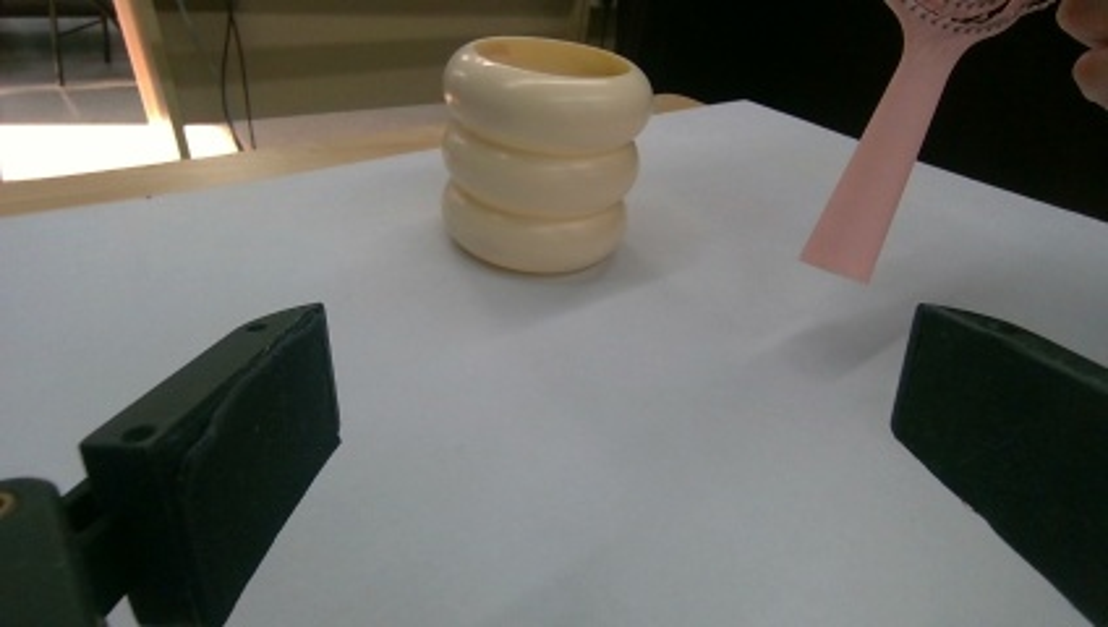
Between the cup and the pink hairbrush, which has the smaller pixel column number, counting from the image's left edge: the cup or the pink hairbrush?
the cup

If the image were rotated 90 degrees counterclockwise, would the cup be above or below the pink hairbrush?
below

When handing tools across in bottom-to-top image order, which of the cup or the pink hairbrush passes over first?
the pink hairbrush

